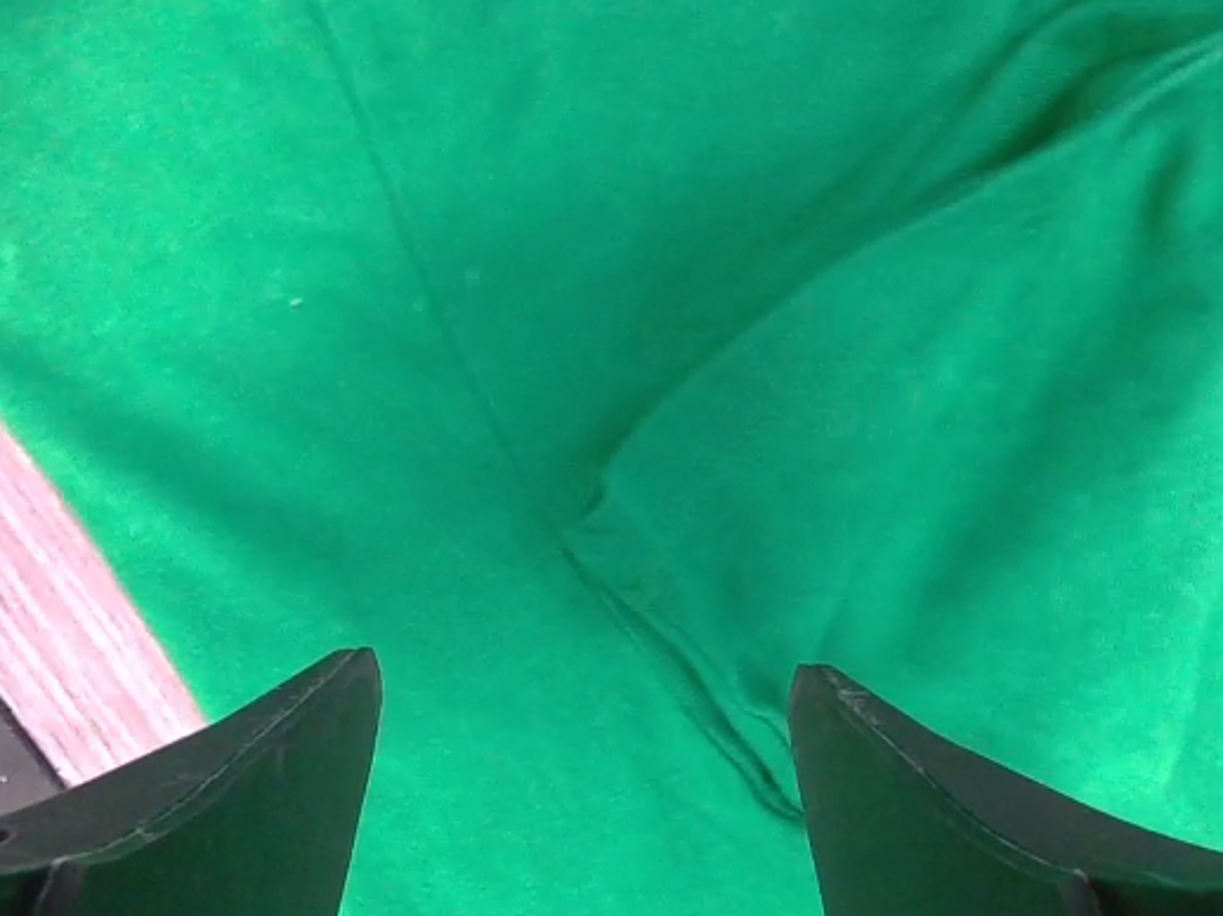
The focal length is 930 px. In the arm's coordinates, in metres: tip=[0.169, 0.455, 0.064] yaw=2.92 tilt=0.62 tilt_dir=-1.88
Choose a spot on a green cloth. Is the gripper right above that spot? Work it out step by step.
Green cloth: pixel (617, 360)
Where the gripper would land: (570, 603)
Error right in the picture ~ 0.008 m
Error up in the picture ~ 0.049 m
Picture right, in the arm's axes = (cos(yaw), sin(yaw)) = (cos(2.92), sin(2.92)) = (-0.976, 0.220)
Picture up, in the arm's axes = (-sin(yaw), cos(yaw)) = (-0.220, -0.976)
Move = error right * picture right + error up * picture up = 0.008 * (-0.976, 0.220) + 0.049 * (-0.220, -0.976) = (-0.019, -0.046) m
Goal = tip + move = (0.169, 0.455) + (-0.019, -0.046) = (0.150, 0.409) m
Length of the move = sqrt((-0.019)**2 + (-0.046)**2) = 0.050 m
Lined up (within 0.02 m)? 0.050 >= 0.02, so no
